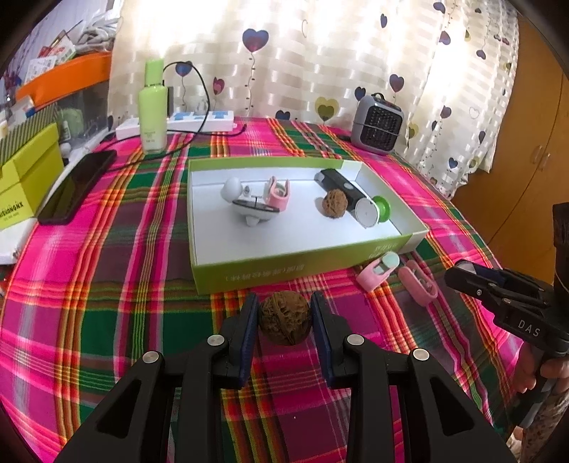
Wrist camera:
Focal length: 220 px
When pixel (x=111, y=282) and pixel (x=222, y=165) are compared by camera distance, the farther is pixel (x=222, y=165).
Between pixel (x=287, y=287) and pixel (x=215, y=225), the one that comes first in depth is pixel (x=287, y=287).
The picture puts pixel (x=424, y=304) at a depth of 17.9cm.
For pixel (x=244, y=181) versus pixel (x=202, y=161), closer to the camera is pixel (x=202, y=161).
Measured point to point, pixel (x=215, y=225) and pixel (x=244, y=181) are 8.2cm apart.
